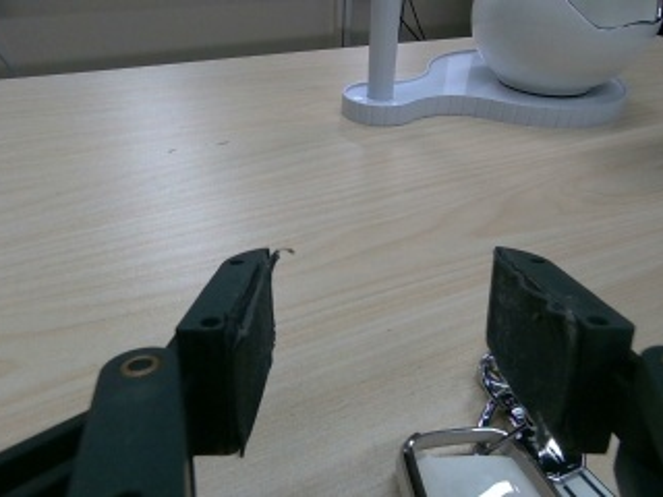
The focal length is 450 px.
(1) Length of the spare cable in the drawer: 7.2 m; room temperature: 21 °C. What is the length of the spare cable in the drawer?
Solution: The spare cable in the drawer is 7.2 m long.
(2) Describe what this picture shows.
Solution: An open black gripper is held over a light wooden table, with a shiny metal-framed keychain near its right jaw and a white rounded object on a pale stand at the back.
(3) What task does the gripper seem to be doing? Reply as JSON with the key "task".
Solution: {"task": "reaching for a keychain on the table"}
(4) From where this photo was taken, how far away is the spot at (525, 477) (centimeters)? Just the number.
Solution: 11.8
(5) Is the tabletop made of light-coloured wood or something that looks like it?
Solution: Yes, it is.
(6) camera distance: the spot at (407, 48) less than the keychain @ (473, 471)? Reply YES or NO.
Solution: NO
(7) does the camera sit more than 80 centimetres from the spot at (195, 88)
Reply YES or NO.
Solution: NO
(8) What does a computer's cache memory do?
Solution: It keeps recently or often used data close to the processor so it can be reached faster.
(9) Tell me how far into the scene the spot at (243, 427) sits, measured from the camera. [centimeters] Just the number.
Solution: 7.7
